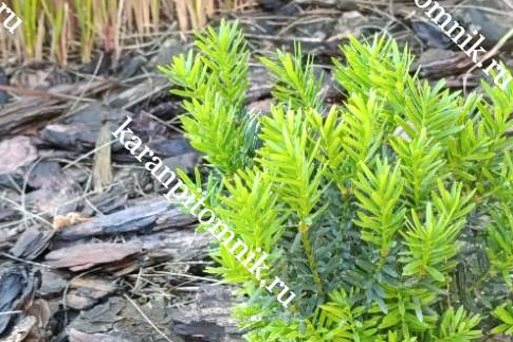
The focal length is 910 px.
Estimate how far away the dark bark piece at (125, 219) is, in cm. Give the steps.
Edges: (57, 236), (190, 214)
Real span ~ 11.0 cm
Span in pixels = sqrt((190 - 57)**2 + (236 - 214)**2) = 135 px
Distance from the camera = focal length * real span / span in pixels = 910 * 11.0 / 135 = 74.1 cm
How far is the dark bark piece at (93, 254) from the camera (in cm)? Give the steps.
Edges: (45, 261), (143, 250)
Real span ~ 7.7 cm
Span in pixels = sqrt((143 - 45)**2 + (261 - 250)**2) = 99 px
Distance from the camera = focal length * real span / span in pixels = 910 * 7.7 / 99 = 70.8 cm
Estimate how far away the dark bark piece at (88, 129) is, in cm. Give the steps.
Edges: (49, 146), (122, 110)
Real span ~ 7.6 cm
Span in pixels = sqrt((122 - 49)**2 + (146 - 110)**2) = 81 px
Distance from the camera = focal length * real span / span in pixels = 910 * 7.6 / 81 = 85.4 cm
